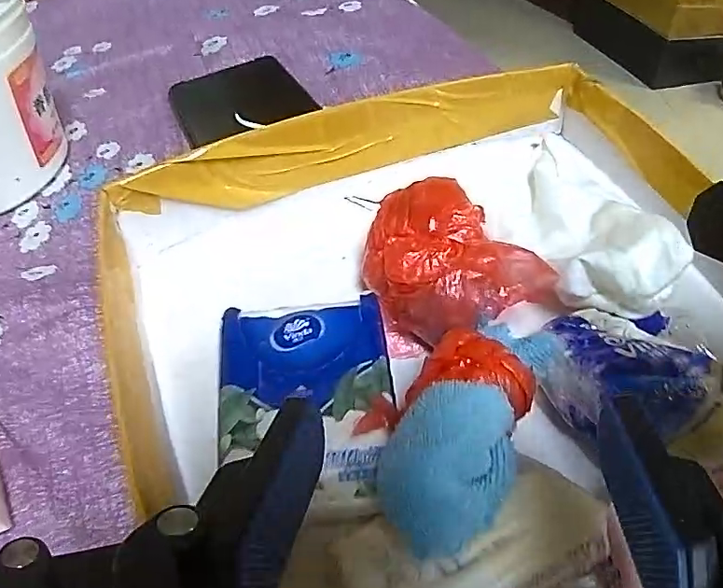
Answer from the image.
Question: What distance is pixel column 471, row 393 from the camera at, in millimeters? Leave out the unit.
Answer: 149

Question: For the black phone at column 242, row 100 and the red plastic bag at column 433, row 245, how much farther from the camera is the first, in millimeters? Leave out the unit.
Answer: 131

Question: In terms of distance to the camera, which is greater: the yellow-rimmed white box at column 340, row 133 or the blue-patterned packet at column 629, row 366?
Answer: yellow-rimmed white box

Question: What is the distance between the camera and the blue tissue pack at column 302, row 366, in millimeters? Leave out the unit.
Answer: 178

Question: is pixel column 439, row 319 more distant from the lens than pixel column 688, row 371
Answer: yes

Question: How much farther from the camera is pixel column 283, row 331 than pixel column 562, row 532, in millimeters? Leave out the unit.
Answer: 58

Question: distance from the black phone at column 242, row 100 to the white cloth at column 610, row 235, in millimeters? Leave out the unit.
Answer: 231

